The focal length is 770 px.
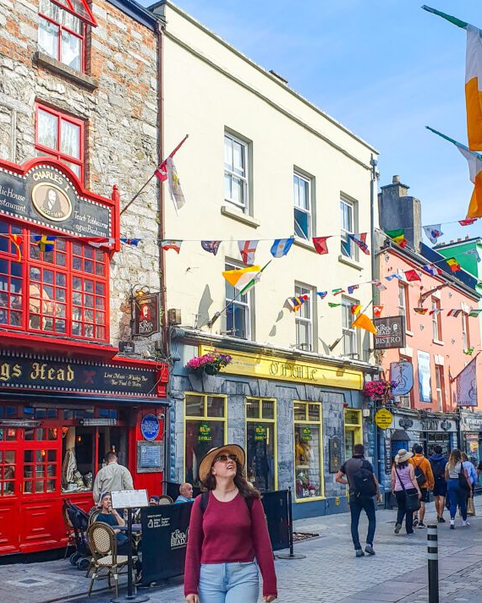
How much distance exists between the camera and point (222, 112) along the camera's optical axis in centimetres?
1873

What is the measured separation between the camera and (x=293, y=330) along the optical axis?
20558mm

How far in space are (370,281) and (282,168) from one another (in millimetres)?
4514

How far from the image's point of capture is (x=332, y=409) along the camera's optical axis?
2176 cm

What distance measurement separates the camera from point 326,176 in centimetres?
2287

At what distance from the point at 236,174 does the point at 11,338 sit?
9.03m

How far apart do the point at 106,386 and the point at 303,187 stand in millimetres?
10169

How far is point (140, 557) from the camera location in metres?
10.3

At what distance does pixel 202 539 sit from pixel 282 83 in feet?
58.5

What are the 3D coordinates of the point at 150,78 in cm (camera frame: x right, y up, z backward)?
(-196, 481, -1678)

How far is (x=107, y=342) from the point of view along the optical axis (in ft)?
46.1

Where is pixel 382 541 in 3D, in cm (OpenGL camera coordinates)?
(270, -458, -1469)

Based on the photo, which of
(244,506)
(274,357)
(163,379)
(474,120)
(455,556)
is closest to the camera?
(244,506)

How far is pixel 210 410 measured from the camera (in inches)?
671

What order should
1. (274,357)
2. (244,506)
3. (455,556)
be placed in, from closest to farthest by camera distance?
(244,506), (455,556), (274,357)

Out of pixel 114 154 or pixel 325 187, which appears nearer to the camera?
pixel 114 154

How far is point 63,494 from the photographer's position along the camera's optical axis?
13.4 meters

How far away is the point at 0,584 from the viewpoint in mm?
10630

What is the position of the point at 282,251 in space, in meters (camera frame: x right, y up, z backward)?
(0.89, 1.05, -16.46)

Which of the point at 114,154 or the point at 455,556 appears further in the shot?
the point at 114,154

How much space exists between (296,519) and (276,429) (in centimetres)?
235

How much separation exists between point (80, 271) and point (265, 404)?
6913mm

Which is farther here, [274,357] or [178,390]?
[274,357]
